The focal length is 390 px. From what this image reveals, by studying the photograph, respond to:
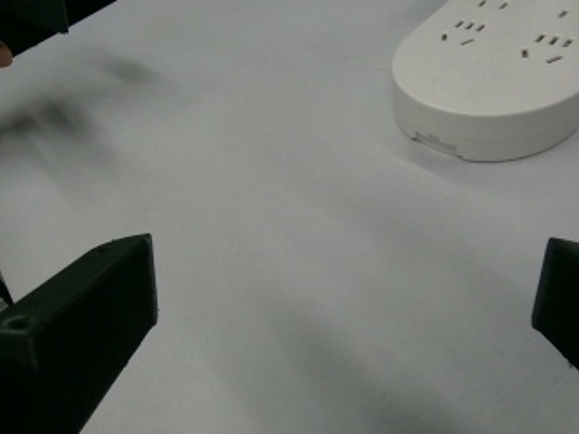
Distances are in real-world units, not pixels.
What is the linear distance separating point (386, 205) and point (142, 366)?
137mm

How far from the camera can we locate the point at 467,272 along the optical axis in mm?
162

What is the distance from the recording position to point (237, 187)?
0.23 metres

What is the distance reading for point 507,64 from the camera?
0.607ft

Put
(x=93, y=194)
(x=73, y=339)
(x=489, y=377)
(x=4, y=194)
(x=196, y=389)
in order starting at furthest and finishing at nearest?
(x=4, y=194) → (x=93, y=194) → (x=196, y=389) → (x=489, y=377) → (x=73, y=339)

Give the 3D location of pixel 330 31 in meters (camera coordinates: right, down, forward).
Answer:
(0.032, -0.145, 0.306)

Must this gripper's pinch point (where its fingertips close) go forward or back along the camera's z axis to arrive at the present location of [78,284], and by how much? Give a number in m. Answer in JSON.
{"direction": "back", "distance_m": 0.040}

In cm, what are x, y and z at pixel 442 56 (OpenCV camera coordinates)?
(8.0, -8.4, 20.2)

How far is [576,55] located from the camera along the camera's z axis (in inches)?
6.93

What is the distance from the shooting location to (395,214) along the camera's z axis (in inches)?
7.43

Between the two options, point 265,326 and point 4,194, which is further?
point 4,194

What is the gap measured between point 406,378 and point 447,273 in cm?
4.7

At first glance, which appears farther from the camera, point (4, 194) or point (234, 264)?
point (4, 194)

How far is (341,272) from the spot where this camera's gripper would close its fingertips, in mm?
70

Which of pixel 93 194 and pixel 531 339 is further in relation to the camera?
pixel 93 194

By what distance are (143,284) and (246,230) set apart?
121mm

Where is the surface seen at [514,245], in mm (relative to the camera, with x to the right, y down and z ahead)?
(96, 12, 163)

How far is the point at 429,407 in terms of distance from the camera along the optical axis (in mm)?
137

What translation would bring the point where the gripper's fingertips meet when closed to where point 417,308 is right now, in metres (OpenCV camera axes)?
(0.040, 0.029, 0.047)

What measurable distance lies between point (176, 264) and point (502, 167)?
17.2cm

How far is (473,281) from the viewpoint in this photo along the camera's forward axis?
159 mm

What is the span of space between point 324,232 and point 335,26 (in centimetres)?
19.7

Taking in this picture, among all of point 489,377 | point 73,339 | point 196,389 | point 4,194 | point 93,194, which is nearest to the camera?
point 73,339

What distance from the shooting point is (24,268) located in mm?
242

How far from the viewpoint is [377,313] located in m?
0.16

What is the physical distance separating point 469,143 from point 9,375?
188 mm

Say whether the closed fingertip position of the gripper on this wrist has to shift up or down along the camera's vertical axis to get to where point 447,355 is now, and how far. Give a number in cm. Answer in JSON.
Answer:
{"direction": "down", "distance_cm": 4.4}
